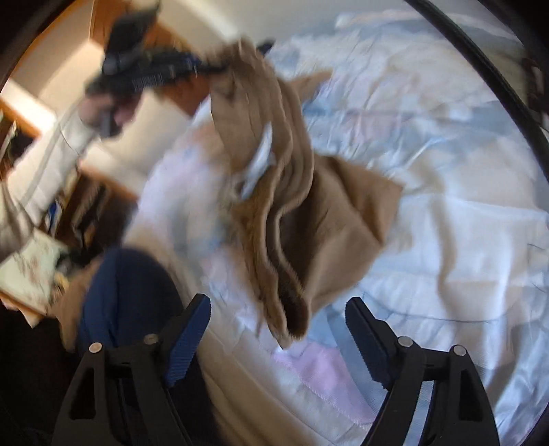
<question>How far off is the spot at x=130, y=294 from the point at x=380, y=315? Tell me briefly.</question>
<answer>It's about 35.7 centimeters.</answer>
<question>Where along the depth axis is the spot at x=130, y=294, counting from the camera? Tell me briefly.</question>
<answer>Around 28.3 centimeters.</answer>
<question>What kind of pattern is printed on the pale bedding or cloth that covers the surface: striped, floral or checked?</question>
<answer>Floral</answer>
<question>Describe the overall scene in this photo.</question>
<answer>A crumpled brown piece of fabric lies on a surface covered with pale, patterned cloth. Two black gripper fingers reach in from the bottom, and at the upper left a blurry arm extends with its hand on a dark device. Something dark blue is at the lower left, and the background there is blurred.</answer>
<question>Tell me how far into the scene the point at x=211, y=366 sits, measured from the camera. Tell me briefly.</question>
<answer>It's roughly 28.6 centimeters from the lens.</answer>
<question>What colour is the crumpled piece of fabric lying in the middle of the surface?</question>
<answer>Brown</answer>
